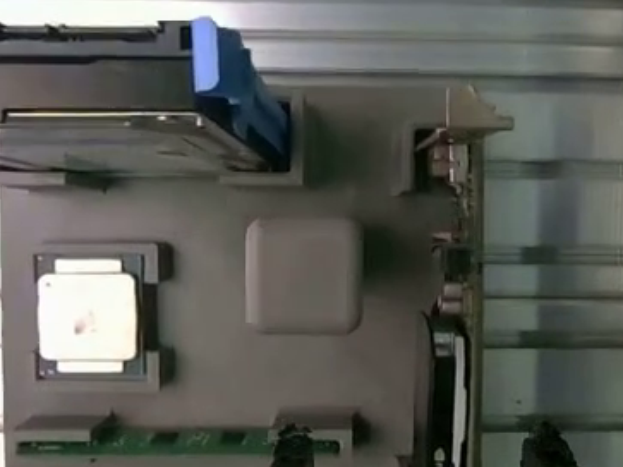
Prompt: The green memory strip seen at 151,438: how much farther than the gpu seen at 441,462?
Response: Approx. 7.2 cm

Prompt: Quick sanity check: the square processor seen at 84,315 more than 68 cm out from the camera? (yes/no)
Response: No

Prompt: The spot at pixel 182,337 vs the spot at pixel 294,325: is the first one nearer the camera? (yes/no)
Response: No

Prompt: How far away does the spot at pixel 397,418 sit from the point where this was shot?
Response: Approx. 30.7 cm

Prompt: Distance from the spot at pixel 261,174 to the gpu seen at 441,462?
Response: Approx. 12.7 cm

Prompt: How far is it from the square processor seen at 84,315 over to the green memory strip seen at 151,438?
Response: Approx. 6.1 cm

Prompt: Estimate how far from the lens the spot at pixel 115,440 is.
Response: Approx. 30.0 cm

